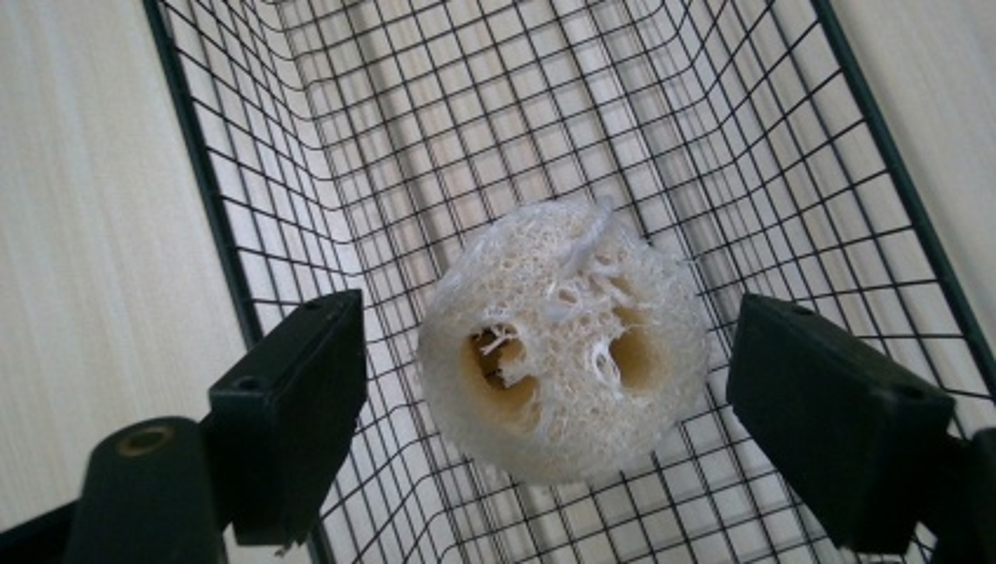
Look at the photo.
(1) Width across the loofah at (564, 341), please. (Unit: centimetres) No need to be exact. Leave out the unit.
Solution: 6
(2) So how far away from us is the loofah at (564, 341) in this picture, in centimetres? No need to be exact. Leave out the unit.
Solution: 11
